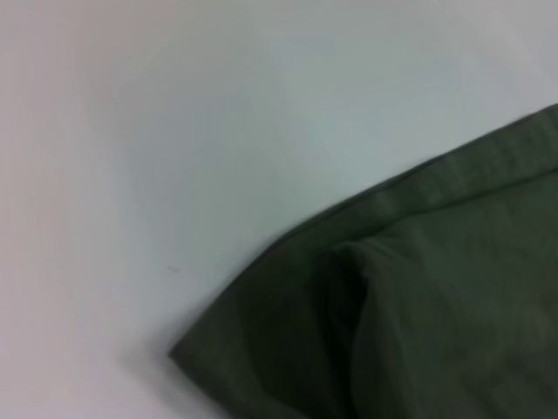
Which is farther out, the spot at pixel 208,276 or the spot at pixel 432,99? The spot at pixel 432,99, it's more distant.
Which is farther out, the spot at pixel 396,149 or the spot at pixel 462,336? The spot at pixel 396,149, it's more distant.
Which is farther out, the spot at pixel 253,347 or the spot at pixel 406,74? The spot at pixel 406,74, it's more distant.
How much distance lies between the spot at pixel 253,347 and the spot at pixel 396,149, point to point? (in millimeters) About 152 mm apart.
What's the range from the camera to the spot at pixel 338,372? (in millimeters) The spot at pixel 338,372 sits about 209 mm away.
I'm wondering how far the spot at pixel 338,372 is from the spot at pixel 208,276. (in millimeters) Close to 63 mm.
